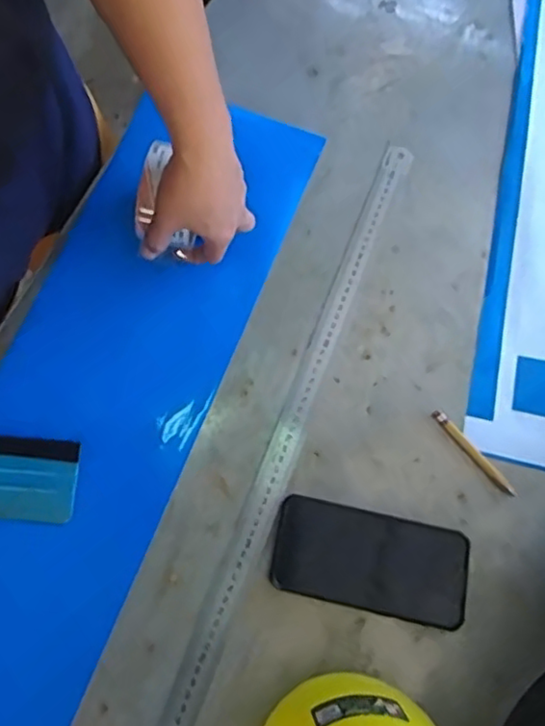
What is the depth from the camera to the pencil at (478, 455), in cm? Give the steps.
Edge pixels: (433, 411), (514, 496)
Actual size across the line of sight ≈ 10.7 cm
Apparent size = √((514 - 433)² + (496 - 411)²) = 117 px
Focal length ≈ 640 px
Depth = focal length · actual size / apparent size = 640 · 10.7 / 117 = 58.5 cm
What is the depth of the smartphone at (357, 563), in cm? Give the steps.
Edge pixels: (273, 540), (467, 583)
Actual size across the line of sight ≈ 17.0 cm
Apparent size = √((467 - 273)² + (583 - 540)²) = 199 px
Depth = focal length · actual size / apparent size = 640 · 17.0 / 199 = 54.7 cm
